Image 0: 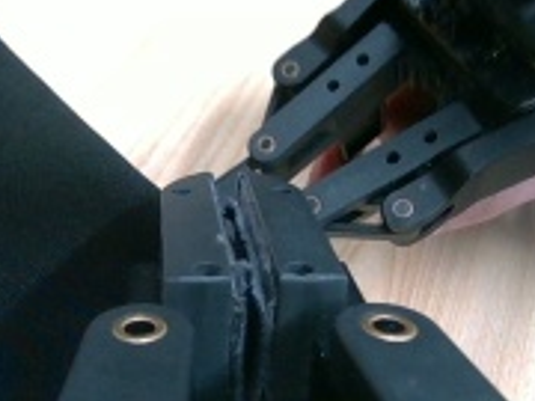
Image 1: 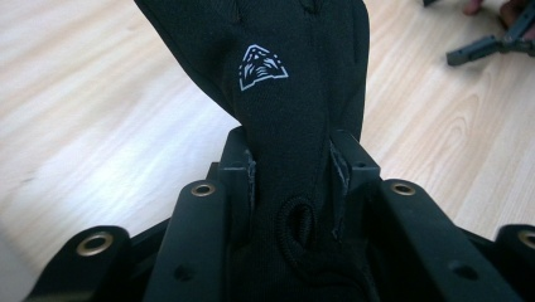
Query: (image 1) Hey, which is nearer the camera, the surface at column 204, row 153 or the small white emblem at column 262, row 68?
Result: small white emblem at column 262, row 68
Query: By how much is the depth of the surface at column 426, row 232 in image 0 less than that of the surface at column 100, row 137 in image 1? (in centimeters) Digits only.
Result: 5.2
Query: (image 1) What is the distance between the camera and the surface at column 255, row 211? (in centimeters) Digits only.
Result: 8.6
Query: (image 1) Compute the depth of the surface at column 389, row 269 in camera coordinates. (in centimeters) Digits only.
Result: 6.7
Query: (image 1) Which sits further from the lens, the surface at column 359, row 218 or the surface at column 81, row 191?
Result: surface at column 81, row 191
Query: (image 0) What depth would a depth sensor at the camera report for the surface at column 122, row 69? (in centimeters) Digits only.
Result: 23.6
